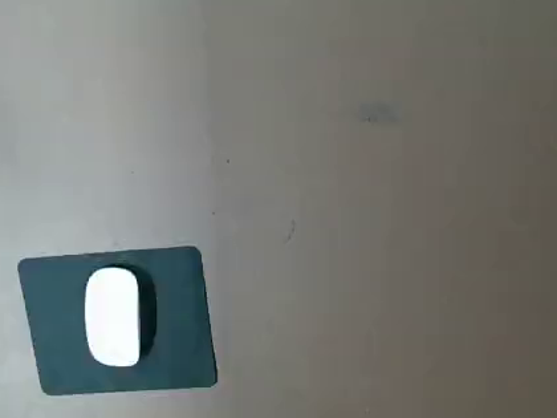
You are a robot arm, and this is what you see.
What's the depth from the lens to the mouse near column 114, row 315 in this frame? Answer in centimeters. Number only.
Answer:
56.2
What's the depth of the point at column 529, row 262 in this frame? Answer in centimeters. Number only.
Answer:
52.3
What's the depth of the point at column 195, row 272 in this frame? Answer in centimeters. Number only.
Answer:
56.7
